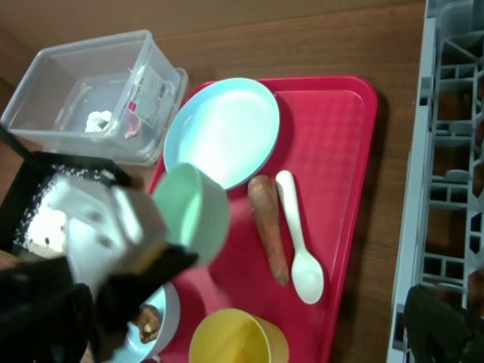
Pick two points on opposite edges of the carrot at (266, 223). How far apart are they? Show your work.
True size: about 11.8 cm
Edge pixels: (259, 175), (274, 278)
Size in the image = sqrt((274 - 259)^2 + (278 - 175)^2) = 104 px
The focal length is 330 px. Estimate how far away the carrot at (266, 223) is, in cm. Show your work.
Depth = focal length * true size / size in the image = 330 * 11.8 / 104 = 37.4 cm
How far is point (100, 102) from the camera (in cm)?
65.1
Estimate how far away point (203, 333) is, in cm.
29.4
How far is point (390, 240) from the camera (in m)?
0.334
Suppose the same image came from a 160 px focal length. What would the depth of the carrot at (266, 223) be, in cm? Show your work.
Depth = focal length * true size / size in the image = 160 * 11.8 / 104 = 18.2 cm
